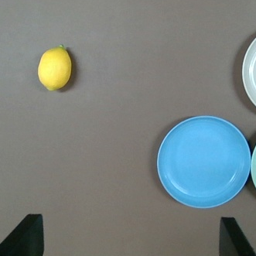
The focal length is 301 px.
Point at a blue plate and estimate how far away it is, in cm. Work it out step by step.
Pixel: (204, 161)
Edges: (157, 162), (250, 162)
Span in pixels = 250 - 157 = 93 px
Physical span ~ 19.7 cm
Depth = focal length * physical span / span in pixels = 301 * 19.7 / 93 = 63.8 cm
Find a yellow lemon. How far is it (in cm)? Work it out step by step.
Pixel: (55, 69)
Edges: (48, 50), (62, 87)
Span in pixels = sqrt((62 - 48)**2 + (87 - 50)**2) = 40 px
Physical span ~ 7.7 cm
Depth = focal length * physical span / span in pixels = 301 * 7.7 / 40 = 57.9 cm
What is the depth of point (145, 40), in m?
0.628
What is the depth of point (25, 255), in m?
0.128
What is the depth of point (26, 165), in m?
0.652
